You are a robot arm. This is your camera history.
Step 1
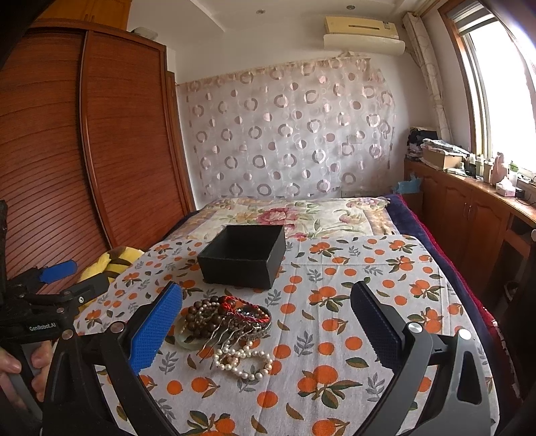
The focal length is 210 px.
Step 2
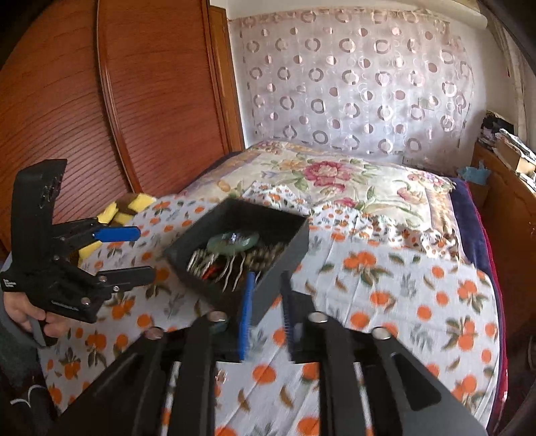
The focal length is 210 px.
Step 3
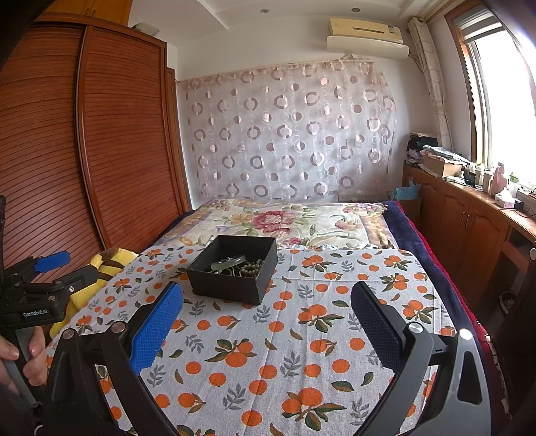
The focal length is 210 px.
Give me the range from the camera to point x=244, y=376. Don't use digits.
twenty centimetres
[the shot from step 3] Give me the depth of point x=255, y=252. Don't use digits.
forty-two centimetres
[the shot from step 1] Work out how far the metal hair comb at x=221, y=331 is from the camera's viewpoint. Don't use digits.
twenty-four centimetres
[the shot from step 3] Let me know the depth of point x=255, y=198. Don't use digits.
two hundred thirty-five centimetres
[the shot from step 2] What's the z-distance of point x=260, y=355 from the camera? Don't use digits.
seventeen centimetres
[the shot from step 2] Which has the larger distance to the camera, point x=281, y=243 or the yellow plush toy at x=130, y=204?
the yellow plush toy at x=130, y=204
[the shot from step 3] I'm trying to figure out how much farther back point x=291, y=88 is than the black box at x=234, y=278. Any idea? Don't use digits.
one hundred forty-seven centimetres
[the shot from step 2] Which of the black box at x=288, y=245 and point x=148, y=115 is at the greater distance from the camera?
point x=148, y=115
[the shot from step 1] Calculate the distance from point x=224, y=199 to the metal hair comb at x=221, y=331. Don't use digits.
one hundred forty-eight centimetres
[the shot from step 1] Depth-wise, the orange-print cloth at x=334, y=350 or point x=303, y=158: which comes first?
the orange-print cloth at x=334, y=350
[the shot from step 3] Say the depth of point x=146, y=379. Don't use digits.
eighteen centimetres
